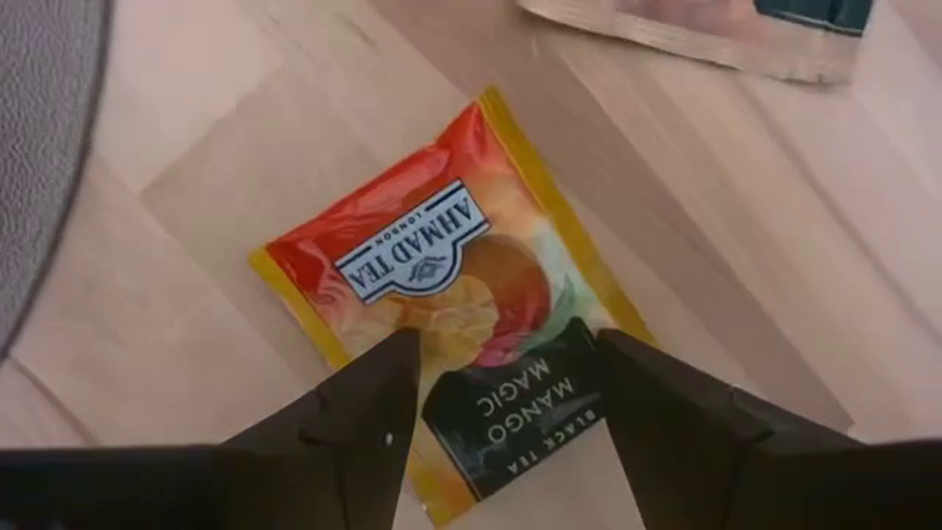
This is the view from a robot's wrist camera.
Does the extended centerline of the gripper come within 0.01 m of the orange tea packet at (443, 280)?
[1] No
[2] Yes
[1]

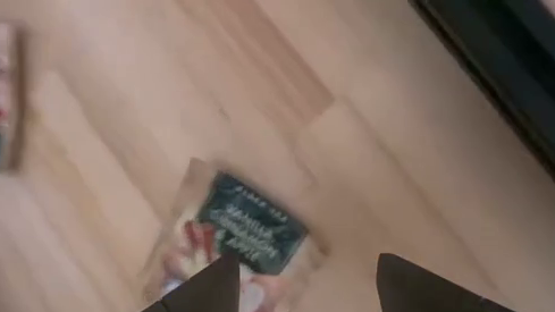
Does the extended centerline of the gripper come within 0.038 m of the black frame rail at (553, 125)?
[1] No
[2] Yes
[1]

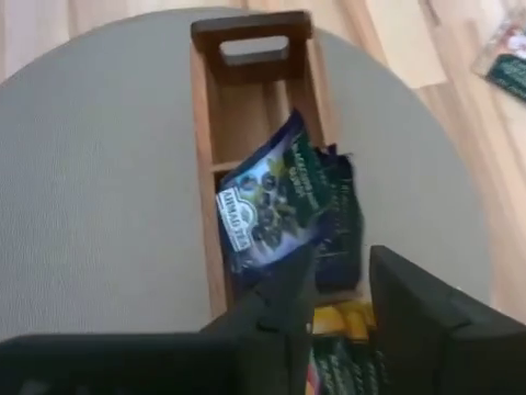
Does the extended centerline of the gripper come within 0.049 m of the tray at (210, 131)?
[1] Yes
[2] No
[2]

